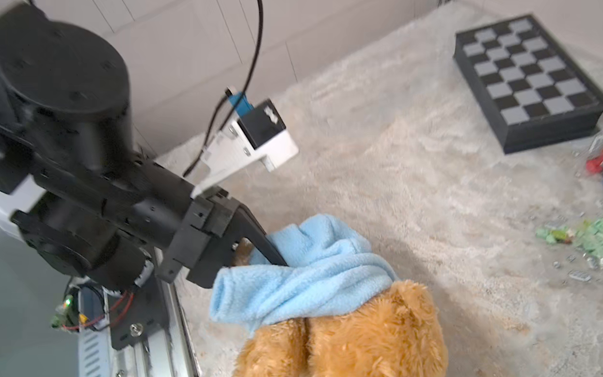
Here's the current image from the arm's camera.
From where the camera stands, is the spot at (548, 249) or the spot at (39, 140) closer? Answer: The spot at (39, 140)
Range to the spot at (371, 74)? Answer: Approx. 25.5 inches
If you stretched a string from the spot at (89, 359) straight to the spot at (235, 245), how long would it be? Answer: Approx. 11.7 inches
